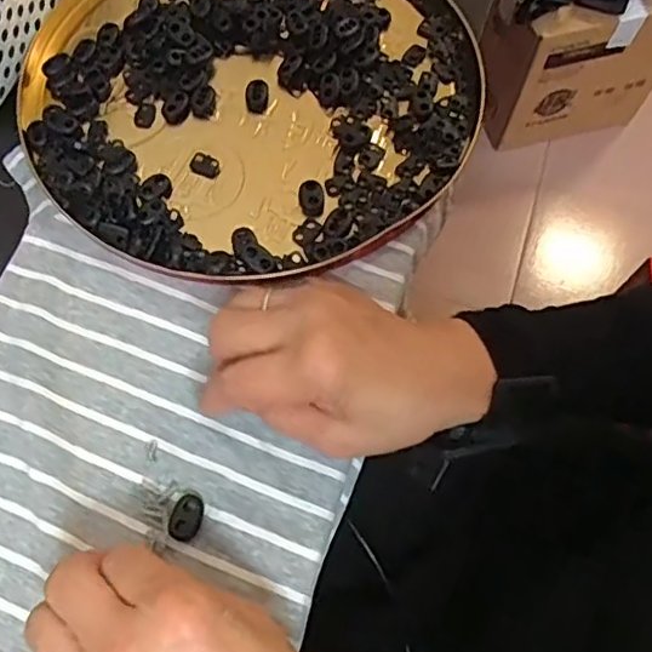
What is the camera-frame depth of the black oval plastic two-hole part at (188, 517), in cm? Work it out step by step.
Edges: (194, 492), (178, 541)
Physical span across the view ≈ 2.5 cm
Span in pixels = sqrt((194 - 178)^2 + (541 - 492)^2) = 52 px
Focal length ≈ 690 px
Distance = focal length * physical span / span in pixels = 690 * 2.5 / 52 = 33.2 cm
